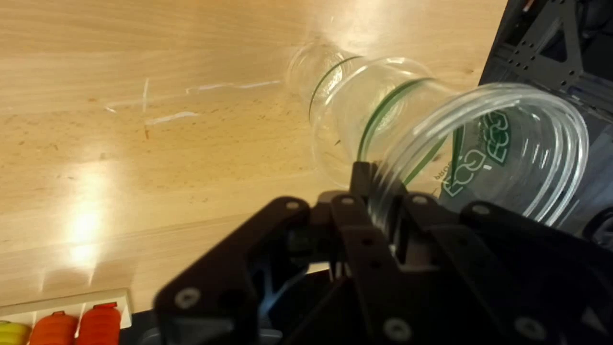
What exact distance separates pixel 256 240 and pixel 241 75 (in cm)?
20.9

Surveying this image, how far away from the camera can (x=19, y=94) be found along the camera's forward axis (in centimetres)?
24.5

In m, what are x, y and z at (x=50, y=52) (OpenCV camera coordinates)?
(-0.173, -0.082, 0.238)

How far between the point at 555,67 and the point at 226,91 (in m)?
1.182

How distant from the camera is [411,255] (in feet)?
0.390

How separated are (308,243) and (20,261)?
12.72 inches

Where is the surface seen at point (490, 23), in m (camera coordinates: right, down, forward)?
(0.169, -0.138, 0.324)

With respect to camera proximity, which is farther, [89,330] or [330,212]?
[89,330]

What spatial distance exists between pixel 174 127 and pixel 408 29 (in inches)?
8.48

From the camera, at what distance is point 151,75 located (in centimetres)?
26.3

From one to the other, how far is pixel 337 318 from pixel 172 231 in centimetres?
29.7

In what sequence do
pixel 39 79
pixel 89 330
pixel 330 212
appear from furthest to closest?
pixel 89 330, pixel 39 79, pixel 330 212

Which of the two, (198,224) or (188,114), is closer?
(188,114)

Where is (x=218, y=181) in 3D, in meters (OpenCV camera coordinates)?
(-0.083, 0.007, 0.328)

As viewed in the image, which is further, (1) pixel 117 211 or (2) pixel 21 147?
(1) pixel 117 211

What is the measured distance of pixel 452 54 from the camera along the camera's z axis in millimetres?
330

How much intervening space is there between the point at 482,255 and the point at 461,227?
15mm

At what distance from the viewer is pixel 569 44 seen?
1.066 metres

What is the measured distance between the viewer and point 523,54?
3.801 ft

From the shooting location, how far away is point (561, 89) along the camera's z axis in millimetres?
1070

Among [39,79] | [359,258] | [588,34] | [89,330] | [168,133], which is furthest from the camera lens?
[588,34]

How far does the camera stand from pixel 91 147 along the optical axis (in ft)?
0.911

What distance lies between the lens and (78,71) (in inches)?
9.77
